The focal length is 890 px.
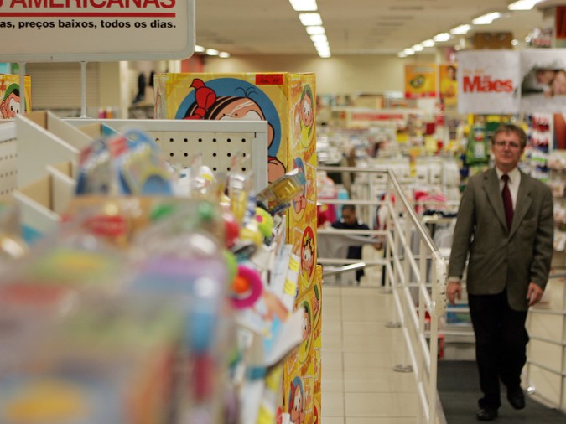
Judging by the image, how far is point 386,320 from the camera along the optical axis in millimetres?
7304

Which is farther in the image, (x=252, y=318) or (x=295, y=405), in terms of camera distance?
(x=295, y=405)

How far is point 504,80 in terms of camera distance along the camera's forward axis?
34.5 ft

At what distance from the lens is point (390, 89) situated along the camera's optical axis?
3290 cm

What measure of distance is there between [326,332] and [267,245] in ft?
17.1

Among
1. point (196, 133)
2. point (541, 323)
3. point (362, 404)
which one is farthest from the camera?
point (541, 323)

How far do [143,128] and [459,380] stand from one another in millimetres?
4859

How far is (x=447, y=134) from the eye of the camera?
22398 mm

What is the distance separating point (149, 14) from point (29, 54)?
1.26 ft

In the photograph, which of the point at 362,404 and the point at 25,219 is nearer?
the point at 25,219

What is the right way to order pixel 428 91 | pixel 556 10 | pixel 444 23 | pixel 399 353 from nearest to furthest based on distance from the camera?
pixel 399 353 → pixel 556 10 → pixel 444 23 → pixel 428 91

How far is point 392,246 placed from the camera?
6.97 m

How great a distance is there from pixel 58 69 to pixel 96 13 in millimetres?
17623

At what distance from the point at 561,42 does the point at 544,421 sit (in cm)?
839

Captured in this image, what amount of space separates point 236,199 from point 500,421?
4.52m

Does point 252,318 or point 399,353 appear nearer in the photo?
point 252,318

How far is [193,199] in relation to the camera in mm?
1112

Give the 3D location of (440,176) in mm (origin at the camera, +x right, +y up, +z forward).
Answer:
(2372, 536, 13451)

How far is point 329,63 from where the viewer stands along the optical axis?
108 ft

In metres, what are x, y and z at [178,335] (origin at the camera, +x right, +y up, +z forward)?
(-0.08, -0.09, 0.67)

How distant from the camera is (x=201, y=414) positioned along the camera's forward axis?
714mm

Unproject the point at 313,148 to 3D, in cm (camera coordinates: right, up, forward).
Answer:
(12, 25, 356)

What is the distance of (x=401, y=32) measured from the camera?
1990 centimetres
